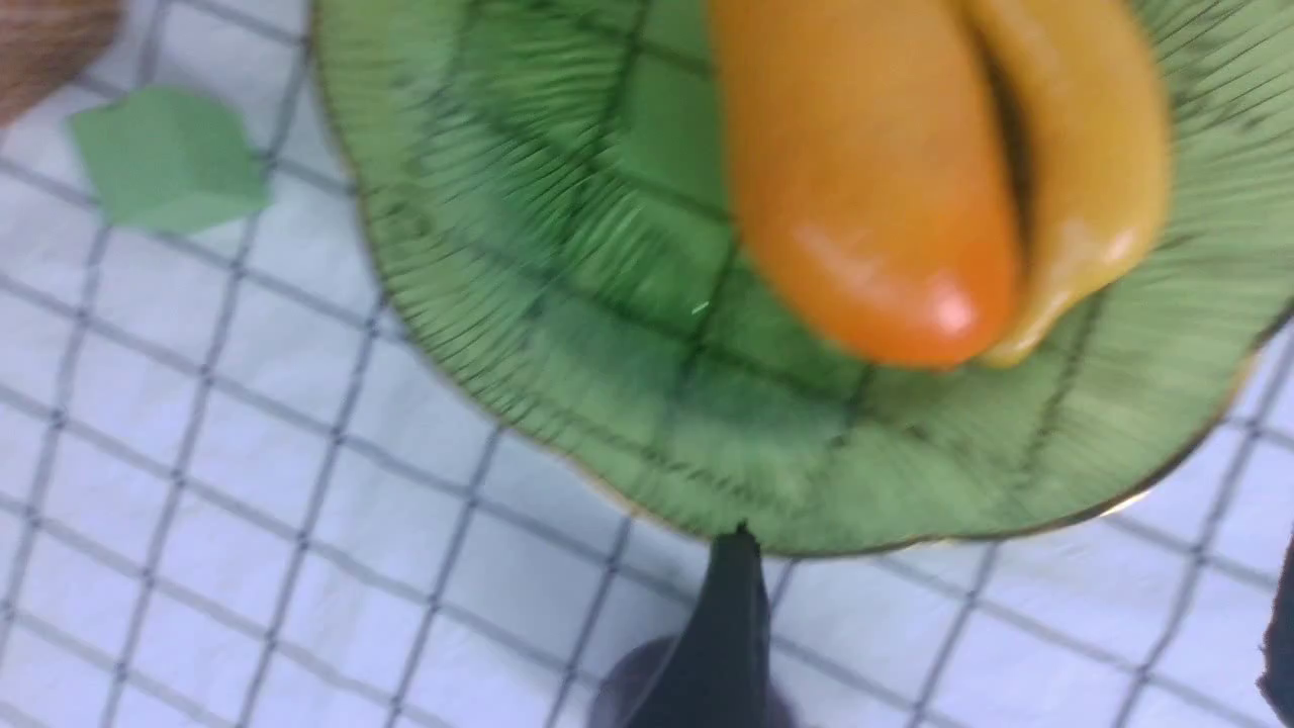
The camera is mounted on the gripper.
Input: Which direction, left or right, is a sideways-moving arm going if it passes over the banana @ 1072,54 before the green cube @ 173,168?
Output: left
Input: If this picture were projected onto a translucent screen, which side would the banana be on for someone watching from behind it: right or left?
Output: left
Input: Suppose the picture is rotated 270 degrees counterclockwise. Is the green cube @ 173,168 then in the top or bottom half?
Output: top
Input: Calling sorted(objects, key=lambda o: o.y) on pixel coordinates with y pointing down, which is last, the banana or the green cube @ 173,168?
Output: the green cube
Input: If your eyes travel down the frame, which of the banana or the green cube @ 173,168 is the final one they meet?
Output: the green cube
